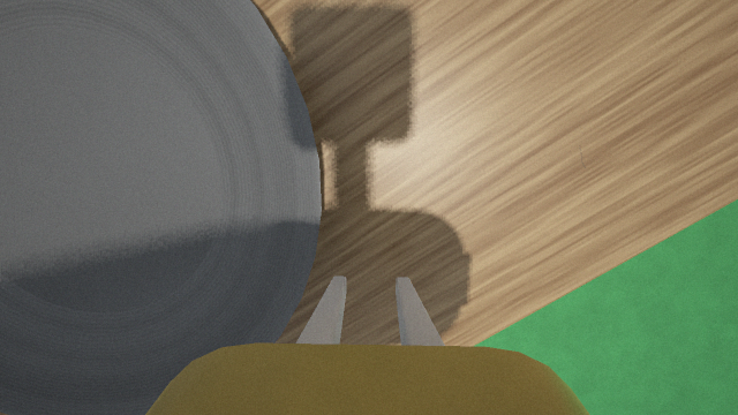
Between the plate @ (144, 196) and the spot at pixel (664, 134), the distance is 22.7 cm.
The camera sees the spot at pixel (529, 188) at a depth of 17.1 cm.
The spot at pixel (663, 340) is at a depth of 106.5 cm.
